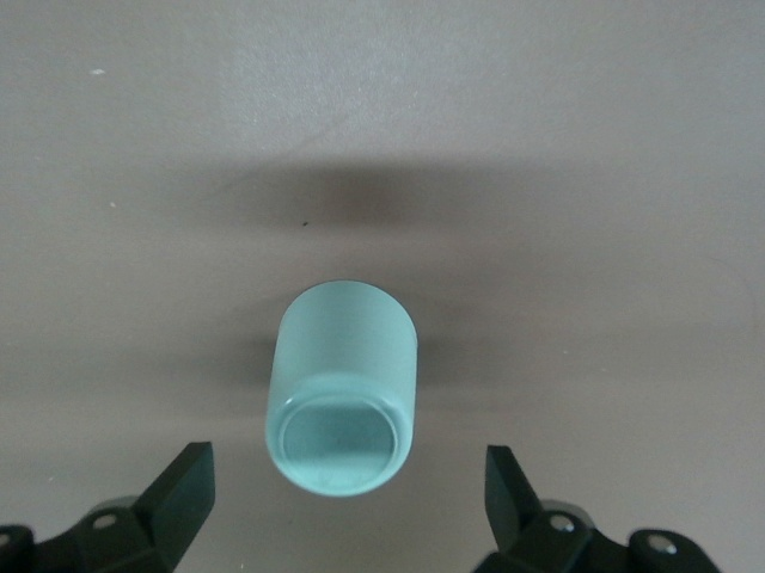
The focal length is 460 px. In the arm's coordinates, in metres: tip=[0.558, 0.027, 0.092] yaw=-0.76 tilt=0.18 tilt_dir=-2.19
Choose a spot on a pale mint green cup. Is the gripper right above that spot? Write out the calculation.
Pale mint green cup: pixel (343, 375)
Spot straight below the gripper: (355, 439)
Gap right in the image ≈ -0.004 m
Gap up in the image ≈ 0.024 m
Image right, in the arm's axes = (cos(yaw), sin(yaw)) = (cos(-0.76), sin(-0.76)) = (0.725, -0.689)
Image up, in the arm's axes = (-sin(yaw), cos(yaw)) = (0.689, 0.725)
Move = gap right · image right + gap up · image up = -0.004 · (0.725, -0.689) + 0.024 · (0.689, 0.725) = (0.014, 0.020) m
New position = tip + move = (0.558, 0.027) + (0.014, 0.020) = (0.572, 0.047) m
Distance to move = √(0.014² + 0.020²) = 0.024 m
Lined up (within 0.02 m)? 0.024 ≥ 0.02, so no
